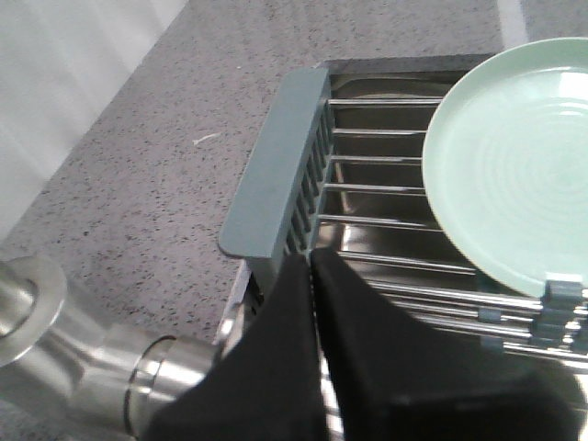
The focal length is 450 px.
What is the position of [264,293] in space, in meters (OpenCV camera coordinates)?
(-0.012, 0.053, 0.268)

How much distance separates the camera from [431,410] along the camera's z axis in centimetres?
4.9

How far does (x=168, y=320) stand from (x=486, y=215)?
0.673 feet

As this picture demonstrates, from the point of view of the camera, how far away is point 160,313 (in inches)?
10.26

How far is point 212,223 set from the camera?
306 millimetres

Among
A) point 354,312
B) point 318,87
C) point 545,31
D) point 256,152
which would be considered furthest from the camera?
point 545,31

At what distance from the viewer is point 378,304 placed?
0.09 m

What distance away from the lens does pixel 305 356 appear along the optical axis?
0.07 metres

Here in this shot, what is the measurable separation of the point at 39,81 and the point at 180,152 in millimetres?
117

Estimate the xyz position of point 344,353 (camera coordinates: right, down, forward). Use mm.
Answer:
(10, 24, 74)

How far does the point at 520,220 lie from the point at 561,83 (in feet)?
0.34

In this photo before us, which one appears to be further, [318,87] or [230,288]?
[318,87]

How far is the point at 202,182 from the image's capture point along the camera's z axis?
0.34 meters

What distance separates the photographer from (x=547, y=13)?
0.42 m

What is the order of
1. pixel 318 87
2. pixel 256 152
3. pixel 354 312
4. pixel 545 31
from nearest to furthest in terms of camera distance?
pixel 354 312 → pixel 256 152 → pixel 318 87 → pixel 545 31

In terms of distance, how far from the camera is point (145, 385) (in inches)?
6.69

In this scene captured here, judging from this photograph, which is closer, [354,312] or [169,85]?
[354,312]

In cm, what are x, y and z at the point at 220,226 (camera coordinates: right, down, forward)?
(-4.3, 1.5, 30.3)

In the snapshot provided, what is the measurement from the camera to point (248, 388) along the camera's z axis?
2.41 inches

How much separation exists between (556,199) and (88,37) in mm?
377

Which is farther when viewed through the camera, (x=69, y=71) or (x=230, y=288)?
(x=69, y=71)
